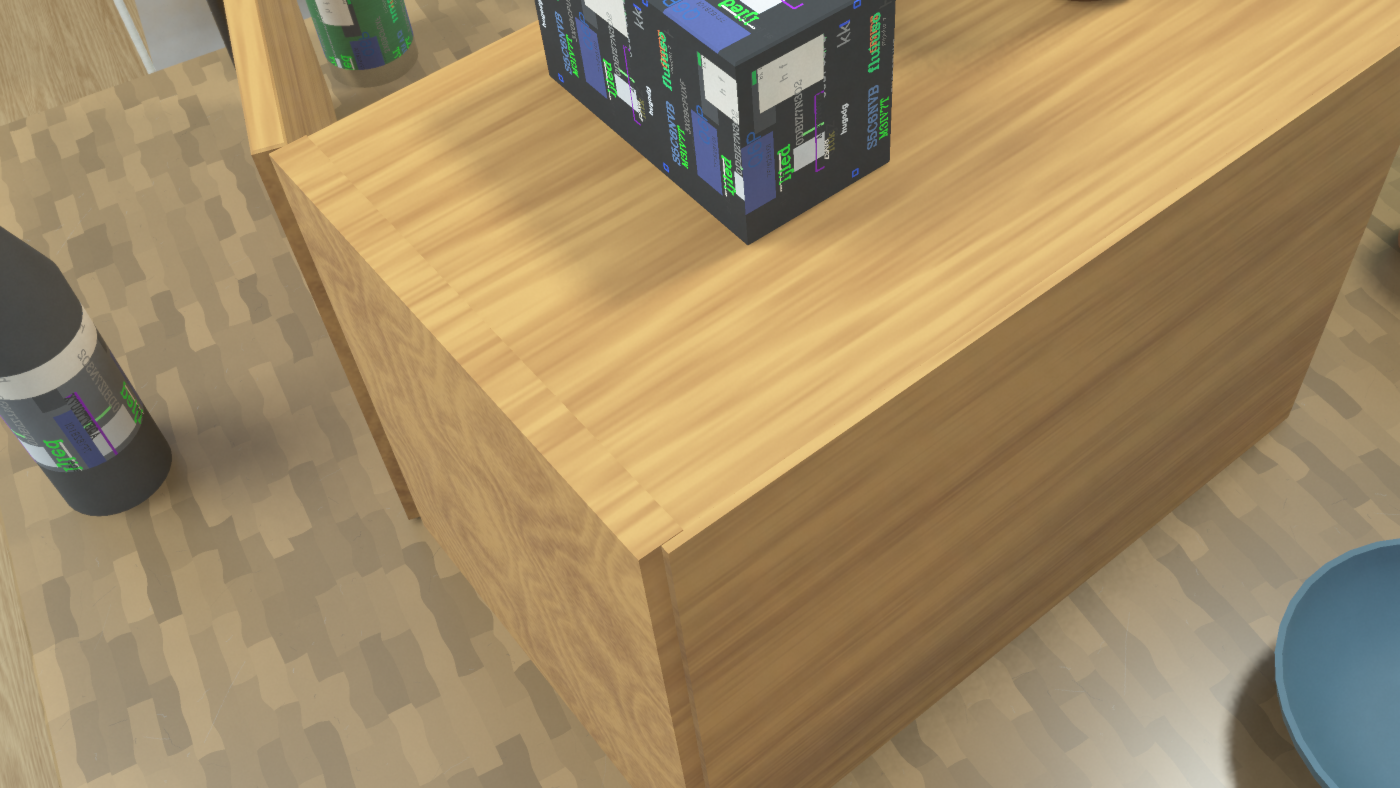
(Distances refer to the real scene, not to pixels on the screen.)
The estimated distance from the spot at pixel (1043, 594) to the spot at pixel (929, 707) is 7.4 cm.
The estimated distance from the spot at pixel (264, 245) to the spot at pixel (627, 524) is 53.9 cm.
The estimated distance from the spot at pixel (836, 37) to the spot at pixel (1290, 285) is 27.3 cm.
